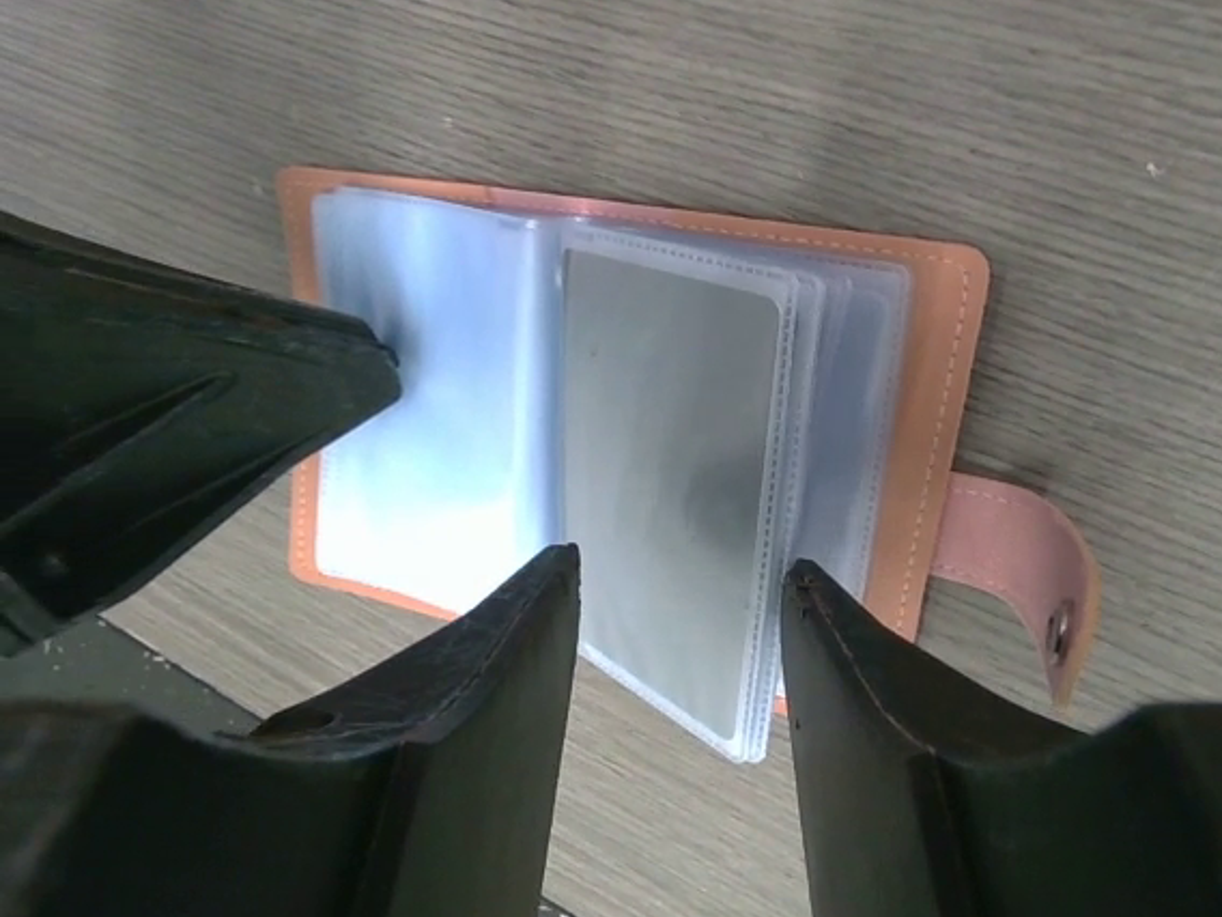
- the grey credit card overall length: 86 mm
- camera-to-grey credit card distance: 156 mm
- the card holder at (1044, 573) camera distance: 150 mm
